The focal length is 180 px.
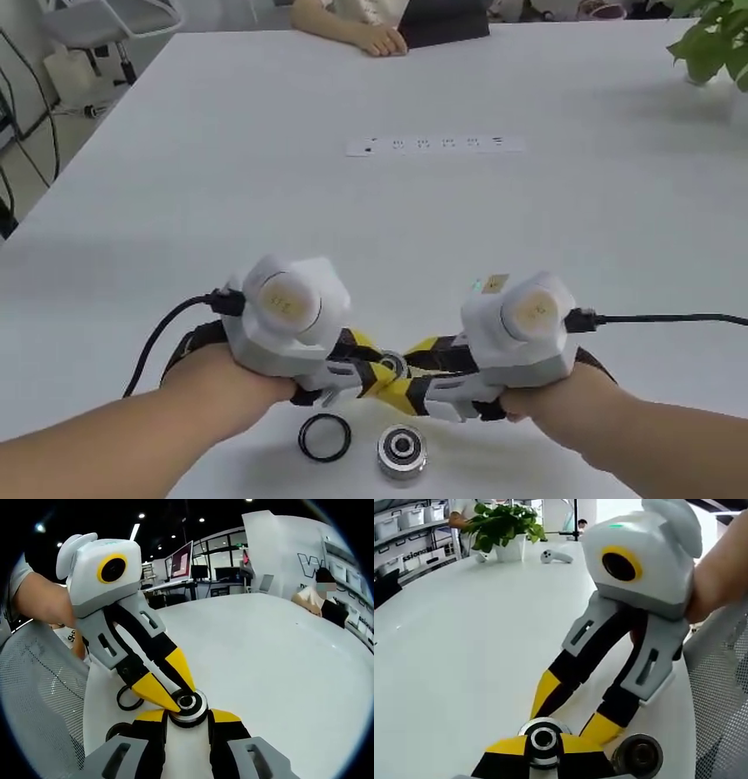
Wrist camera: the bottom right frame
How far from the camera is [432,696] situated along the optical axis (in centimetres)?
15.8

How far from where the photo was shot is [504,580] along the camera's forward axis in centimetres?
48.8

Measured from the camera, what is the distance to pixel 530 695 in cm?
17.2

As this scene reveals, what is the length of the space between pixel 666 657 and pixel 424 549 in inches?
120.77

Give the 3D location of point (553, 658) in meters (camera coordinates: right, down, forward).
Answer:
(-0.010, 0.024, 0.218)

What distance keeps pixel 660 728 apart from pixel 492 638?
0.249 meters

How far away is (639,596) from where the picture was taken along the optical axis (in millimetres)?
111

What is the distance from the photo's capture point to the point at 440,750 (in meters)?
0.110

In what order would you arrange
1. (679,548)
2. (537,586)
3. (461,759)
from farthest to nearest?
(537,586)
(461,759)
(679,548)

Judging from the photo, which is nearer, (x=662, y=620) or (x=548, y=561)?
(x=662, y=620)

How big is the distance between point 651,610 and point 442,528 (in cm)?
309.0

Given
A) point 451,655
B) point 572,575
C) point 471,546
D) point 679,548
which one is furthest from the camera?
point 471,546

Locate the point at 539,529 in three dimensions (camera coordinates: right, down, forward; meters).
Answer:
(-0.084, -0.483, 0.663)

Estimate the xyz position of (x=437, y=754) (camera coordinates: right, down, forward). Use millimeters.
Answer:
(-113, 104, 106)

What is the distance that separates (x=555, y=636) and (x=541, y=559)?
1.718 ft

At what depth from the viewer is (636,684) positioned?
0.106 meters

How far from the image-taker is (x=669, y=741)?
0.417ft

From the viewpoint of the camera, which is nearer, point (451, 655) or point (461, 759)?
point (461, 759)

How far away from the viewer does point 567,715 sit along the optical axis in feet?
0.507

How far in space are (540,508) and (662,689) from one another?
502.5 cm

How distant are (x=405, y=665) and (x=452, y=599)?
0.249 metres

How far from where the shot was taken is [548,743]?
0.120m

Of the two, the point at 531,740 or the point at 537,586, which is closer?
the point at 531,740
